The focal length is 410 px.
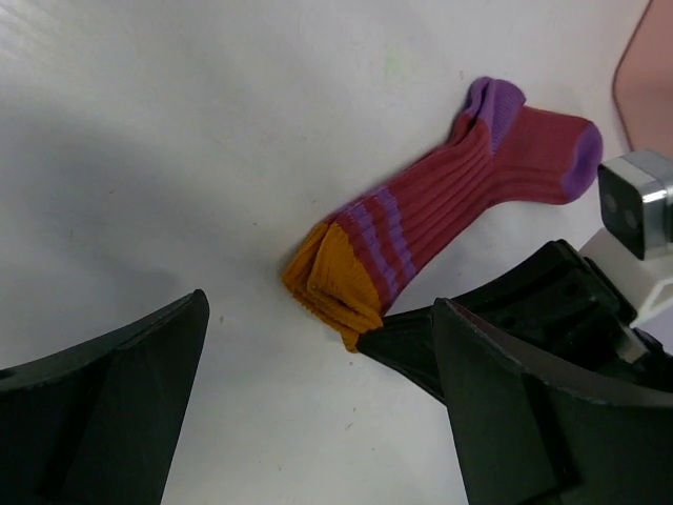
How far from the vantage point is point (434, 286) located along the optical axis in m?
0.314

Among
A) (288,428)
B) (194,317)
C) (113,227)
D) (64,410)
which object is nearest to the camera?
(64,410)

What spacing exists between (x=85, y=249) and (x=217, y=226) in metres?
0.054

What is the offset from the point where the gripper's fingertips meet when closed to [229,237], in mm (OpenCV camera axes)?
(-44, -26, 47)

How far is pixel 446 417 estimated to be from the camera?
39.6 cm

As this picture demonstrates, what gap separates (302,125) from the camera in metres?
0.202

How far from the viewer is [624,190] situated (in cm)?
18.7

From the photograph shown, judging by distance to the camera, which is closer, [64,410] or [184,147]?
[64,410]

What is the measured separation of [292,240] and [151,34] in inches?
4.36

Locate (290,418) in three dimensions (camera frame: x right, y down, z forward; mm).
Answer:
(-28, 104, 263)

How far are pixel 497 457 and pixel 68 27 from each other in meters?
0.179

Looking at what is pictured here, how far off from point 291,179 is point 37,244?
111 mm

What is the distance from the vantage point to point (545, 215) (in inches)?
15.33

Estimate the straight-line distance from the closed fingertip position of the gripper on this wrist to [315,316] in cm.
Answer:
8.4

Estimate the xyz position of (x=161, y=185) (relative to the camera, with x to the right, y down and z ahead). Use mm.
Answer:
(-72, -29, 170)

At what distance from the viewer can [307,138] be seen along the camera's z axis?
0.675ft

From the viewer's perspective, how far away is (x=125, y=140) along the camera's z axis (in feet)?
0.514

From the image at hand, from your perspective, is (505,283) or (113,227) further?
(505,283)

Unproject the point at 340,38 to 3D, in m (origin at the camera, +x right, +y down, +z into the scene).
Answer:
(0.003, -0.105, 0.199)

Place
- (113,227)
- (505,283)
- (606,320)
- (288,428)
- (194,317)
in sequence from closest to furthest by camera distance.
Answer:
(194,317), (113,227), (606,320), (505,283), (288,428)

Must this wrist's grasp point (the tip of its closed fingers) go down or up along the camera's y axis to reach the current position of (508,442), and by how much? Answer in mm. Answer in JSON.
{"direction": "down", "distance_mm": 21}

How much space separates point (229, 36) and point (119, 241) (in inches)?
3.76

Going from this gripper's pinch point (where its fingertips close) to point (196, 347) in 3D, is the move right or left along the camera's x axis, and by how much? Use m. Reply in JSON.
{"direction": "left", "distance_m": 0.041}

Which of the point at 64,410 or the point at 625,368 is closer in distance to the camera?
the point at 64,410

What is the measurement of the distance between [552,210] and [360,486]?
1.009ft

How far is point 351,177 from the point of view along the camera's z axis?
0.231 m

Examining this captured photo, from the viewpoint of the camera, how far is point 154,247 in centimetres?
17.6
